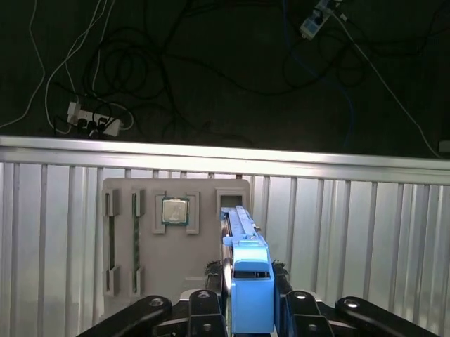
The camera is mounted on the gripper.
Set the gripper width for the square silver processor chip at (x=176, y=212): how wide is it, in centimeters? Approximately 3.4 cm.
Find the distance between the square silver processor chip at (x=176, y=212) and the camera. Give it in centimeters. Approximately 37.8 cm.
